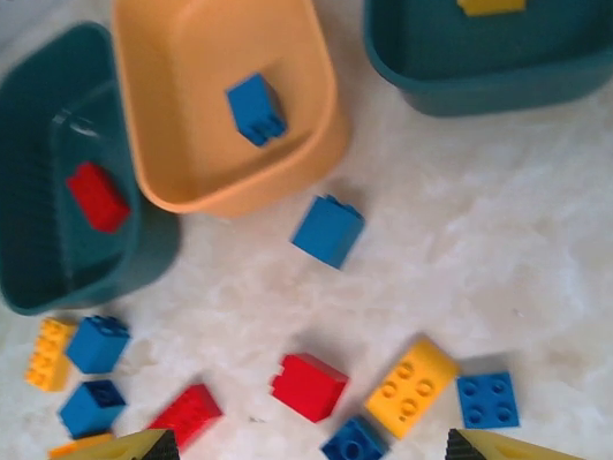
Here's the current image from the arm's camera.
The blue brick at pixel (357, 447) vs. the small red lego at pixel (106, 211): which is closer to the gripper fingertips? The blue brick
Seen from the wrist camera, is moving the yellow-orange lego at pixel (426, 370) toward the small red lego at pixel (106, 211) a move to the right or to the left? Left
For the small red lego at pixel (106, 211) to reach the yellow-orange lego at pixel (426, 370), which vertical direction in the image does it need to move? Down
Can you tell me whether moving the gripper 8 cm forward would leave its fingertips short of the yellow-orange lego at pixel (426, 370)? Reply YES or NO. YES
